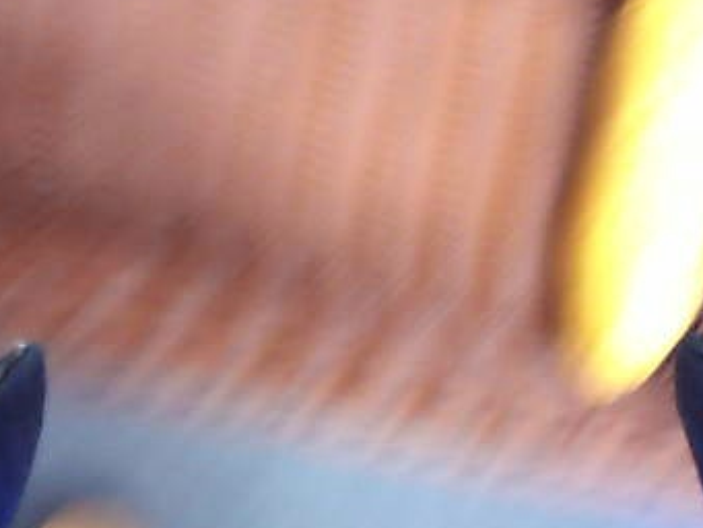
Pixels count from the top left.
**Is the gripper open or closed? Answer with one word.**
Open

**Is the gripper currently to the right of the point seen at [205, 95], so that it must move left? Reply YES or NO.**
YES.

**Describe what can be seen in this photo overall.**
The photo is very blurry and shows a pinkish-brown area with stripes or ridges above a grey-blue surface. A bright yellow, elongated object with a rounded end is on the right, and part of a tan rounded shape shows at the bottom left. Dark blue gripper fingertips are visible at the left and right edges.

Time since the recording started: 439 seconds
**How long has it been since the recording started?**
It has been 439 seconds since the recording started.

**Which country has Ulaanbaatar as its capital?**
Mongolia

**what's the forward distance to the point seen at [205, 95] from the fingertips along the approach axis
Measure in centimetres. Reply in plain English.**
That'd be 21.5 cm.

